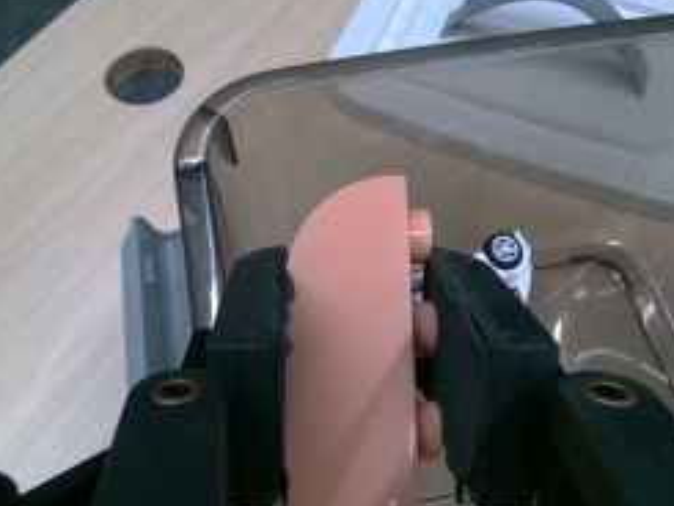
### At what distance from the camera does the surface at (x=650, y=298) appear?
About 309 millimeters.

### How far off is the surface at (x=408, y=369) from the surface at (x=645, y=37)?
About 179 millimeters.

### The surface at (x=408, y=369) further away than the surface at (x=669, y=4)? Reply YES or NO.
NO.

